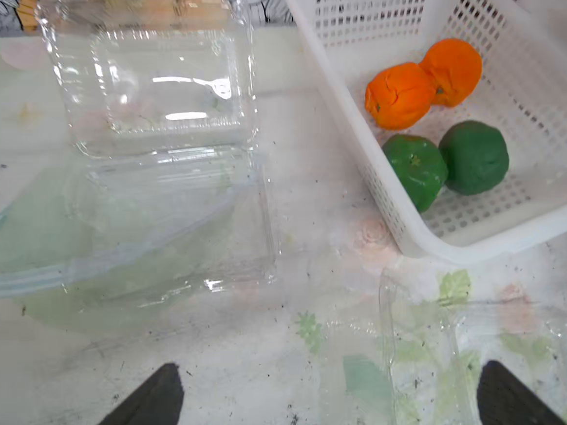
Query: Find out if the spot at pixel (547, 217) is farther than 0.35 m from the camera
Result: No
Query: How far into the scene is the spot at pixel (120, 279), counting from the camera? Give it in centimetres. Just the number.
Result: 30.7
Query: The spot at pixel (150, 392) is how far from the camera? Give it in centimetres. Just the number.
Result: 8.9
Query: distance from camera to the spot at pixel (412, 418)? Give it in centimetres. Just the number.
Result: 25.1
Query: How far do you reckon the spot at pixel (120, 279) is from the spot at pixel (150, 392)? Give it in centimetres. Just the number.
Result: 24.2
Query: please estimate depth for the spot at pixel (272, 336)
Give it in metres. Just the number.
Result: 0.282
